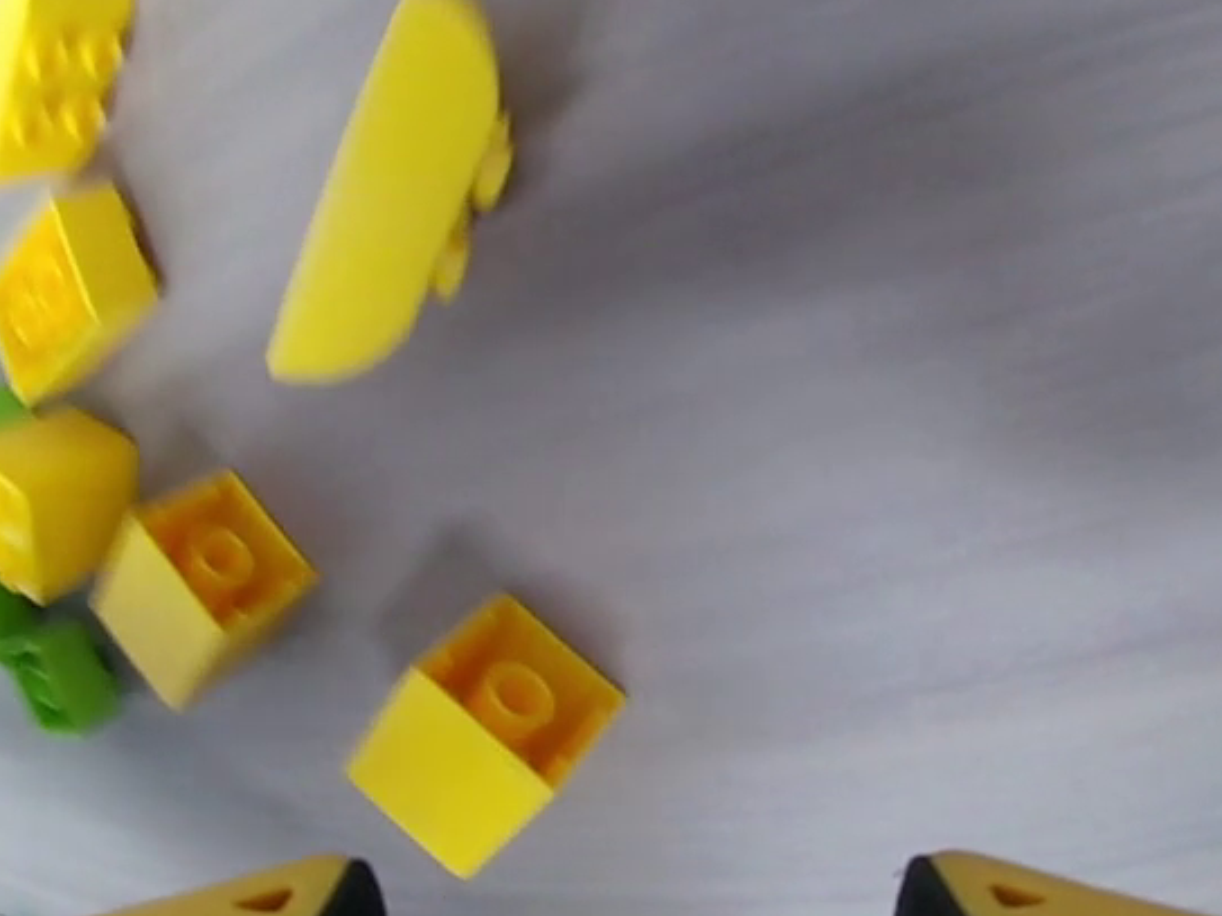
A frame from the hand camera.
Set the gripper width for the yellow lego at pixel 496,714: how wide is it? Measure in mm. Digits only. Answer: 32
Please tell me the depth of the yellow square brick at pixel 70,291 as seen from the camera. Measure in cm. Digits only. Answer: 17.8
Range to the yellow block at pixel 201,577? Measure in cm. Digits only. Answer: 17.5
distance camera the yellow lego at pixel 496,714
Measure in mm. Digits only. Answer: 156
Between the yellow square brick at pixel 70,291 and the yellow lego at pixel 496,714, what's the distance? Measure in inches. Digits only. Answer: 5.2
